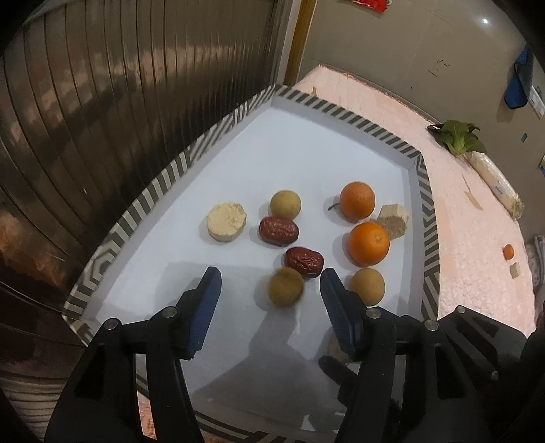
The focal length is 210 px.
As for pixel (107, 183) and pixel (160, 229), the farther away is pixel (107, 183).
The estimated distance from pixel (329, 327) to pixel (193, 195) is 148 millimeters.
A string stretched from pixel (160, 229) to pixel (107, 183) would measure 140 millimeters.
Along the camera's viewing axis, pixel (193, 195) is 168 millimeters out.
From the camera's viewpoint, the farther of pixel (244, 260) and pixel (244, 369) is pixel (244, 260).
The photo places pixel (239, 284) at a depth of 136 millimeters.
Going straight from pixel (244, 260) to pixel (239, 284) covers 18 millimeters.
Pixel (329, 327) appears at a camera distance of 128 millimeters.
